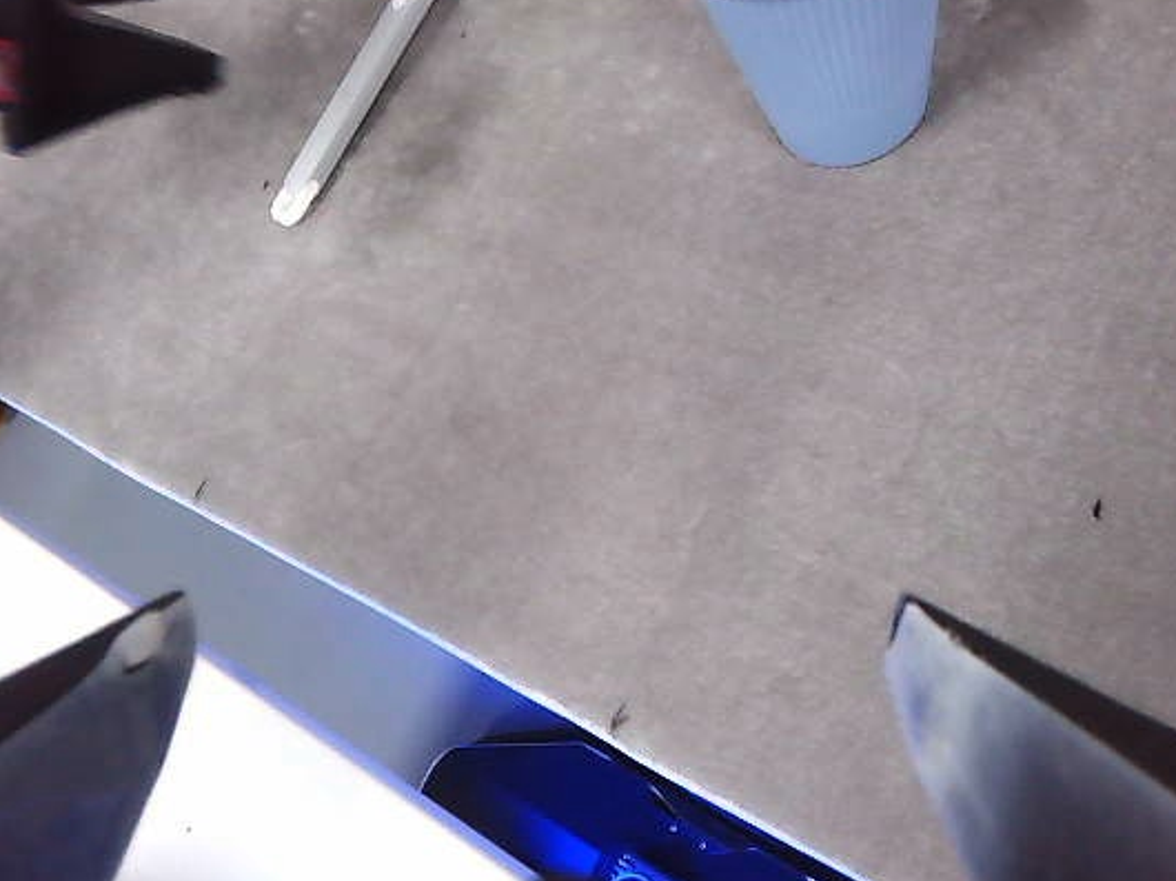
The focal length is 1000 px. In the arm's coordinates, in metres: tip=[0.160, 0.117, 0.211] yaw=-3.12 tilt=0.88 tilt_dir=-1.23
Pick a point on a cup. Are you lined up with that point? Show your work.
Cup: pixel (830, 29)
Going straight down, the gripper lands at: (780, 790)
Error right in the picture ≈ 0.047 m
Error up in the picture ≈ 0.201 m
Picture right, in the arm's axes = (cos(yaw), sin(yaw)) = (cos(-3.12), sin(-3.12)) = (-1.000, -0.022)
Picture up, in the arm's axes = (-sin(yaw), cos(yaw)) = (0.022, -1.000)
Move = error right · picture right + error up · picture up = 0.047 · (-1.000, -0.022) + 0.201 · (0.022, -1.000) = (-0.043, -0.202) m
Target = tip + move = (0.160, 0.117) + (-0.043, -0.202) = (0.117, -0.085) m
Distance to move = √((-0.043)² + (-0.202)²) = 0.207 m
Lined up (within 0.02 m)? 0.207 ≥ 0.02, so no
